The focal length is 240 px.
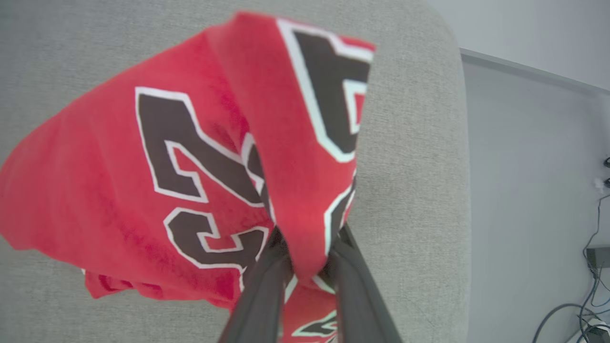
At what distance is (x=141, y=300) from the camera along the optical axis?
176 mm

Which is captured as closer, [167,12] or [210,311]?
[210,311]

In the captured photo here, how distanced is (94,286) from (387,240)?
0.755 ft

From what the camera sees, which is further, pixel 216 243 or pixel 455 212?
pixel 455 212

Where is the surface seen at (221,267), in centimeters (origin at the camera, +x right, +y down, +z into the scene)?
(-4.8, 5.6, 13.7)

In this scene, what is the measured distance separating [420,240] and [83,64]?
0.34 metres

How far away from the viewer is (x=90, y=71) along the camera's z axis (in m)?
0.20

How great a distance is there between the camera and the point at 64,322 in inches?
6.46

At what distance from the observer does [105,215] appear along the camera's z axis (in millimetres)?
129

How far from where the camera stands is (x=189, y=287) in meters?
0.14

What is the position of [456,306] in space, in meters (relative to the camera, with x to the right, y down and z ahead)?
(0.134, 0.120, 0.206)

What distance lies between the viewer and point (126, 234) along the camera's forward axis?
0.13 metres

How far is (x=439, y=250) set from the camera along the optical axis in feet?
0.70

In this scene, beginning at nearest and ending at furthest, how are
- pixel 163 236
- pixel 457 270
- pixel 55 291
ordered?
pixel 163 236, pixel 55 291, pixel 457 270

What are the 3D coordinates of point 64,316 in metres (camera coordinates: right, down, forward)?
(-0.176, 0.107, 0.165)

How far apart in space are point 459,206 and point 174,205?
0.23m

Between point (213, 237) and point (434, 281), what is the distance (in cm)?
19.5

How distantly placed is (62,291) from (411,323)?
277 millimetres

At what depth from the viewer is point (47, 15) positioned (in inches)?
8.23

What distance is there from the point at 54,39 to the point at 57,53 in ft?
0.05

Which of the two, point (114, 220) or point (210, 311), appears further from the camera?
point (210, 311)

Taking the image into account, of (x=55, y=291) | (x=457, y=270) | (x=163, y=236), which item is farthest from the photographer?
(x=457, y=270)

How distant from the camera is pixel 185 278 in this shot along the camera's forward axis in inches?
5.41
